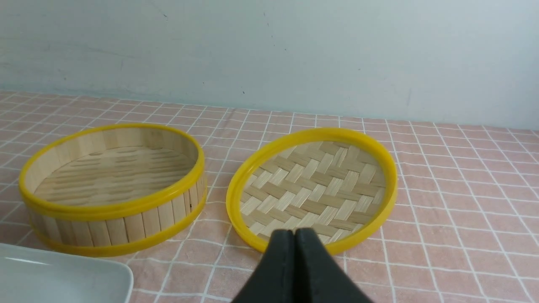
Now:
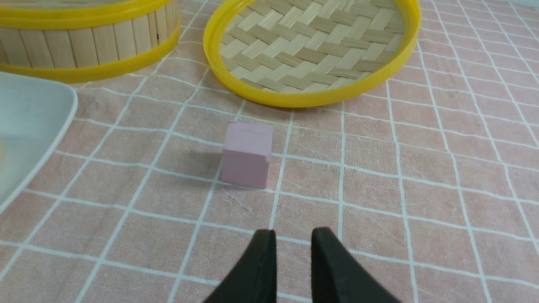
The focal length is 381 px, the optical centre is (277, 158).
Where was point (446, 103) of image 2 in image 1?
[433, 239]
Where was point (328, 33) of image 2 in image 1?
[326, 185]
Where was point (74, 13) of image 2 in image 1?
[129, 205]
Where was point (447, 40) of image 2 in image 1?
[430, 173]
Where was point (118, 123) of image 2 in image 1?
[163, 290]
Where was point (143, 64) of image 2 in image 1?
[179, 229]
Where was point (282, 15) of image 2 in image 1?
[287, 172]
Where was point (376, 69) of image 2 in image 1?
[367, 221]
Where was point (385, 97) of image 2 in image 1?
[379, 238]
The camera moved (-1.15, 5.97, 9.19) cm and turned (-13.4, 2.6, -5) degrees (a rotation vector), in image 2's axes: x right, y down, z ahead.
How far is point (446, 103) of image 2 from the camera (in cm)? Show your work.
Match in image 1: (433, 239)
Lens distortion: small
Without the rotation = (433, 239) rotated by (13.4, -2.6, 5) degrees = (406, 160)
Disparity in y = 160 − 103 = 57 px
Pixels from centre = 160 − 158 = 2 px
Depth = (focal length × move down − pixels from centre × move ahead) ÷ disparity = (381 × 5.97 − 2 × 9.19) ÷ 57 = (2274.57 − 18.38) ÷ 57 = 2256.19 ÷ 57 = 39.6 cm
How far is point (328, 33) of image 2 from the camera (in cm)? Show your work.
Match in image 1: (326, 185)
Lens distortion: small
Without the rotation = (326, 185) rotated by (13.4, -2.6, 5) degrees = (310, 99)
Disparity in y = 99 − 33 = 66 px
Pixels from centre = 99 − 158 = -59 px
Depth = (focal length × move down − pixels from centre × move ahead) ÷ disparity = (381 × 5.97 − (-59) × 9.19) ÷ 66 = (2274.57 − (-542.21)) ÷ 66 = 2816.78 ÷ 66 = 42.7 cm
